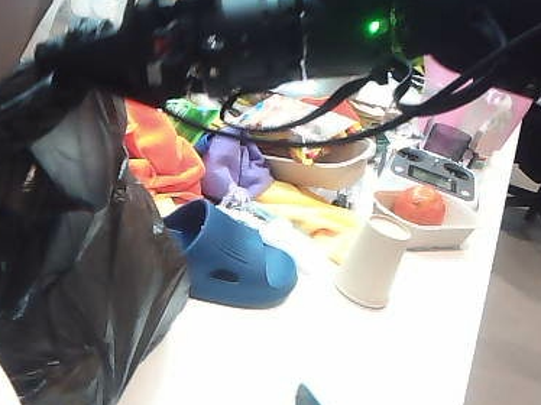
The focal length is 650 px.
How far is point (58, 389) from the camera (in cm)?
43.2
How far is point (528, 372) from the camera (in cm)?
209.5
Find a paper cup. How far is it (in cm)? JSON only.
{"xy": [371, 262], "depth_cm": 80.5}
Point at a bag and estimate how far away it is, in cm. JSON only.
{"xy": [13, 233], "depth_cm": 42.2}
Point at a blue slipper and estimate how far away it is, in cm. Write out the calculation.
Location: (230, 262)
Edges: (198, 300), (247, 225)
Apparent size = √((247 - 198)² + (300 - 225)²) = 90 px
True size ≈ 10.6 cm
Depth = focal length × true size / apparent size = 650 × 10.6 / 90 = 76.6 cm
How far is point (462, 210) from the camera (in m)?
1.069
